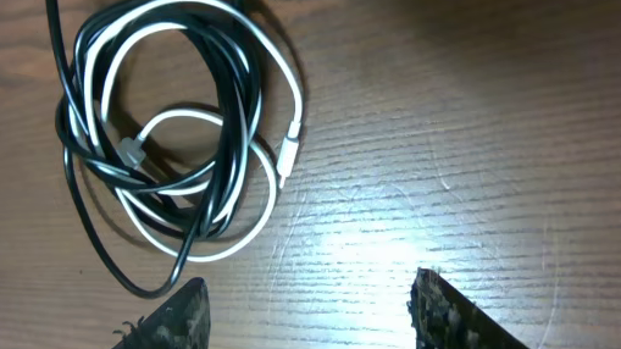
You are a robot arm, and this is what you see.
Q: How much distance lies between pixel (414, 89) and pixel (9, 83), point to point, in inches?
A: About 8.6 in.
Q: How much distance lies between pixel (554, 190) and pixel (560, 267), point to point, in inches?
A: About 1.3 in.
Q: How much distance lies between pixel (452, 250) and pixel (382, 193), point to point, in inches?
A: About 1.5 in.
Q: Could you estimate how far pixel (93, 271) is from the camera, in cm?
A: It's 23.9 cm away.
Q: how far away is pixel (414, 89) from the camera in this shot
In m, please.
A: 0.158 m.
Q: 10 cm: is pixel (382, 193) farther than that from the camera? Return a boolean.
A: true
